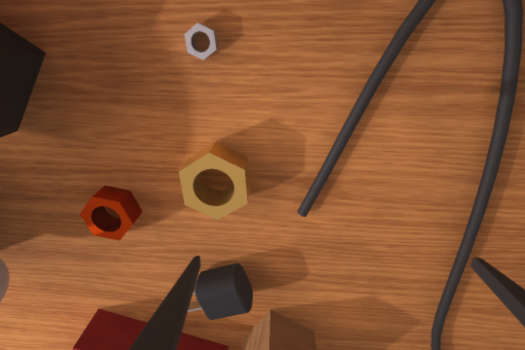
The charger at column 223, row 292: how do the jaws need to move on all three axes to get there? Reply in plain English.
Answer:
1.8 inches to the left, 2.4 inches down and 1.8 inches forward from the fingertips.
To get the tool pointing straight at the nut at column 192, row 43, which way do I go and by how much? Reply in plain English.
Answer:
Move 2.2 inches to the left and 2.7 inches up to align with the nut at column 192, row 43.
How far is the spot at column 405, row 15 from the fingertips, broken down into sideways, up-down and forward-back? Reply in plain English.
Answer:
Estimate: 1.3 inches to the right, 3.1 inches up and 2.4 inches forward.
Operator check: the nut at column 104, row 219 left or right of TCP? Reply in plain English.
Answer:
Easy: left.
